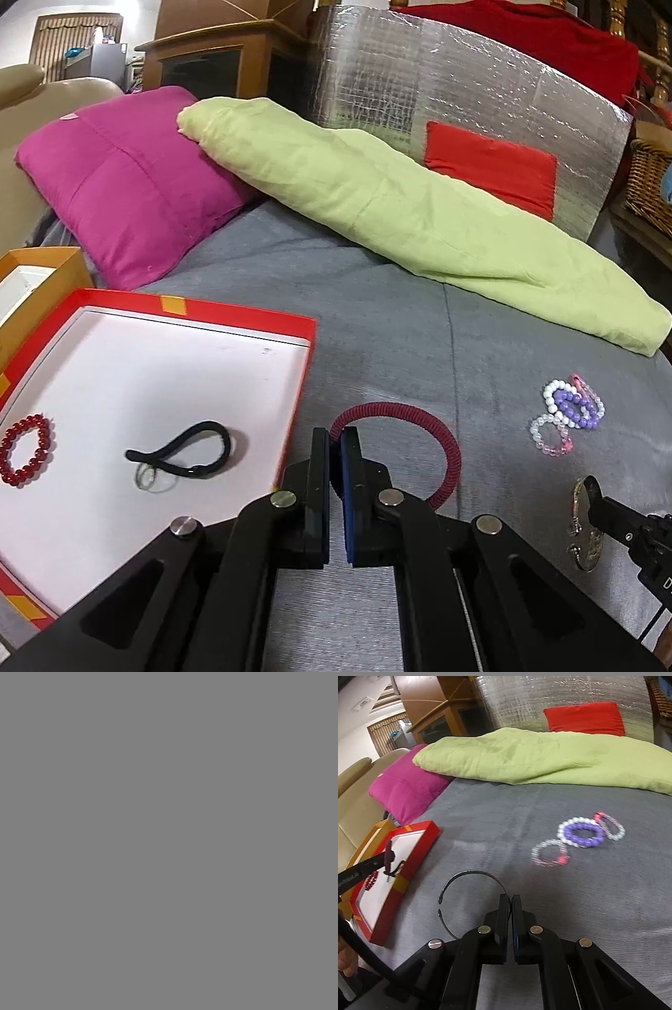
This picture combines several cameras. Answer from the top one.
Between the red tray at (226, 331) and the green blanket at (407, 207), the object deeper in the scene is the green blanket.
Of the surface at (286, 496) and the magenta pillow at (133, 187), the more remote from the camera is the magenta pillow at (133, 187).
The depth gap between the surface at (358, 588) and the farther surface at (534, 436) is 95 mm.
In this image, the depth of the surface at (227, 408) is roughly 203 mm.
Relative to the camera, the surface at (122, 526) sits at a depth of 130 mm.
